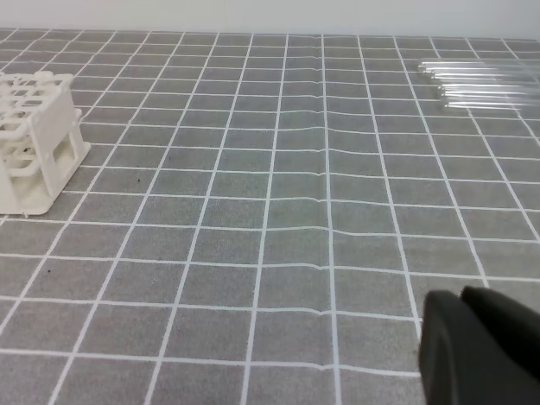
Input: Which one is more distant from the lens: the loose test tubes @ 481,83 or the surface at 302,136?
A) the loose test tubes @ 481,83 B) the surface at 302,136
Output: A)
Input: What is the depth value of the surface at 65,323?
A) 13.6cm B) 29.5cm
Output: B)
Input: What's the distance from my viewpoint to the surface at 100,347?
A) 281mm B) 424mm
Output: A)
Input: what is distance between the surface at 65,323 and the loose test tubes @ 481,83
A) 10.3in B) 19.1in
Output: B)
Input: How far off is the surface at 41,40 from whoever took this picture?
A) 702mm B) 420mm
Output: A)
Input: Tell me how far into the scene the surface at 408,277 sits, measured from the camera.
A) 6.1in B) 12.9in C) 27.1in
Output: B)
